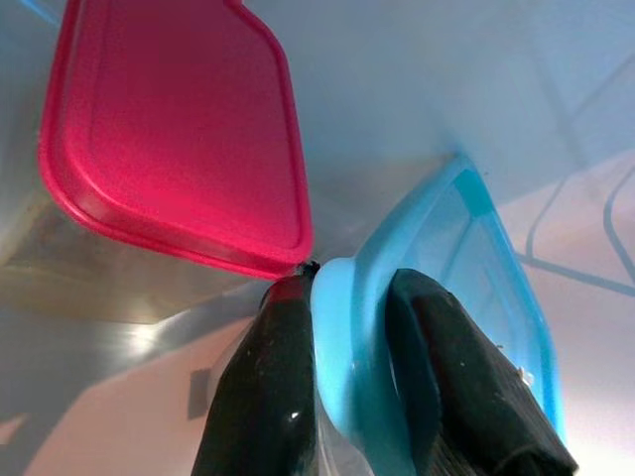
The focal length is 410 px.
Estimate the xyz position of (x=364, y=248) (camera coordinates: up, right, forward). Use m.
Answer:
(-0.003, 0.011, 0.106)

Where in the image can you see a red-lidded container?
[174, 130]

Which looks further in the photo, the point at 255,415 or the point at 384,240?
the point at 384,240

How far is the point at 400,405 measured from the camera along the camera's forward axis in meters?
0.078

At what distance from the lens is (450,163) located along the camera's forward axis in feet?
0.632

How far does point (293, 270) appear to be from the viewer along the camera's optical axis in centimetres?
9.9

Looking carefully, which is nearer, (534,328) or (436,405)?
(436,405)

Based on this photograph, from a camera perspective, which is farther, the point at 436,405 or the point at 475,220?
the point at 475,220

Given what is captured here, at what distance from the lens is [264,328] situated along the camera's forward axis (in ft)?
0.239

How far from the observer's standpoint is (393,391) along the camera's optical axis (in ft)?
0.261

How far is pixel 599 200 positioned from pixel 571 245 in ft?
0.108

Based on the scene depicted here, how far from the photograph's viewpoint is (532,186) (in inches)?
8.91

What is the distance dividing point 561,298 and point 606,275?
0.092ft

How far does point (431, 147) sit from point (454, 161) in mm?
13

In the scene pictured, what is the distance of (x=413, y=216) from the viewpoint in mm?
121

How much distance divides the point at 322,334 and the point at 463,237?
13.3 cm

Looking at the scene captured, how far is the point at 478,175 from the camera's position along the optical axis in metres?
0.210

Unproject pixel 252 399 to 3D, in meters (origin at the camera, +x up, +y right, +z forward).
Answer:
(-0.024, -0.010, 0.060)
